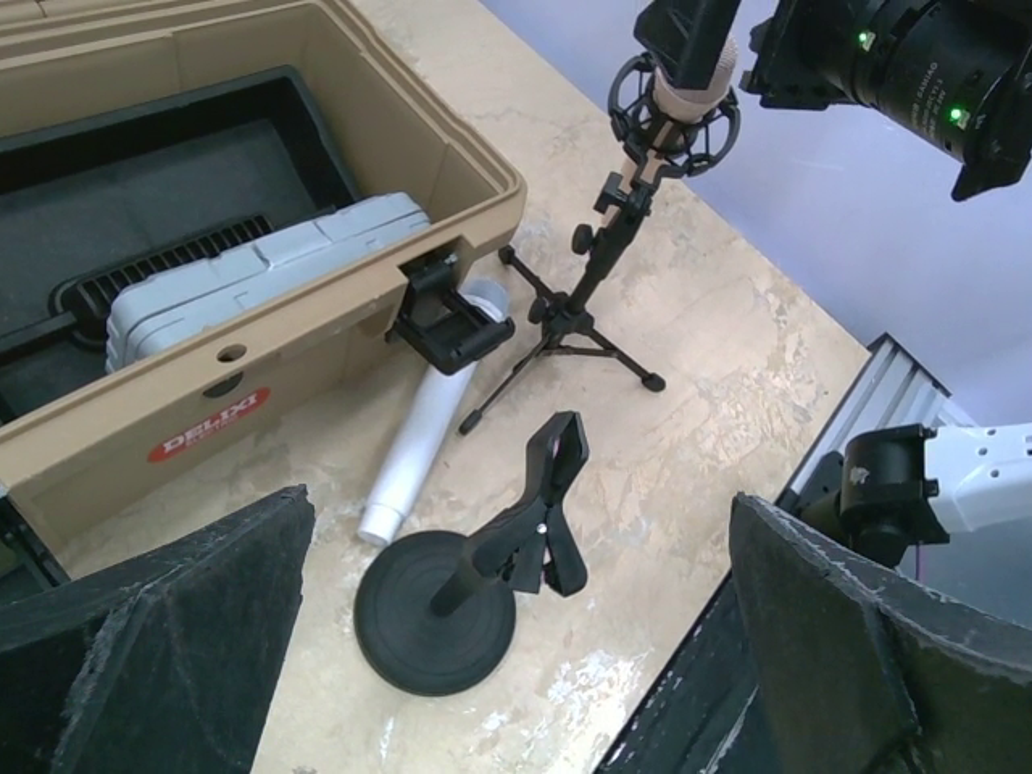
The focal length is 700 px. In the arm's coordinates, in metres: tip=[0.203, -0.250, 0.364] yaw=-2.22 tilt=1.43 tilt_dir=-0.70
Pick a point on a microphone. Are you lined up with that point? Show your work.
Microphone: pixel (682, 104)
Going straight down, the gripper lands at: (359, 724)
Gap right in the image ≈ 0.104 m
Gap up in the image ≈ 0.278 m
Image right, in the arm's axes = (cos(yaw), sin(yaw)) = (cos(-2.22), sin(-2.22)) = (-0.605, -0.797)
Image up, in the arm's axes = (-sin(yaw), cos(yaw)) = (0.797, -0.605)
Move = gap right × image right + gap up × image up = 0.104 × (-0.605, -0.797) + 0.278 × (0.797, -0.605) = (0.159, -0.251) m
New position = tip + move = (0.203, -0.250) + (0.159, -0.251) = (0.362, -0.501) m
Length of the move = √(0.159² + (-0.251)²) = 0.297 m
Lined up (within 0.02 m)? 0.297 ≥ 0.02, so no
